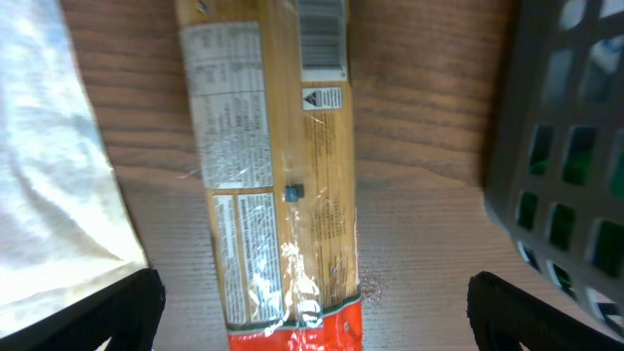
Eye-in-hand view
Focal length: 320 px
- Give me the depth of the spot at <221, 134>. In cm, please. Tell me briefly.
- The spot at <221, 134> sits 16 centimetres from the camera.
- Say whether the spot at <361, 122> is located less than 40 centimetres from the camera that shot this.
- Yes
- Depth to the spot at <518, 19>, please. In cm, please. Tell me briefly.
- The distance from the camera to the spot at <518, 19> is 20 centimetres.
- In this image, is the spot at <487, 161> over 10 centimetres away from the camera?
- Yes
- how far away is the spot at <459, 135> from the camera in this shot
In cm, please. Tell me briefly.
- From the viewpoint of this photo, the spot at <459, 135> is 21 centimetres away.
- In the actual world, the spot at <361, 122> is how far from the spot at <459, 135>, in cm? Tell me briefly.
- The 3D distance between the spot at <361, 122> and the spot at <459, 135> comes to 7 centimetres.
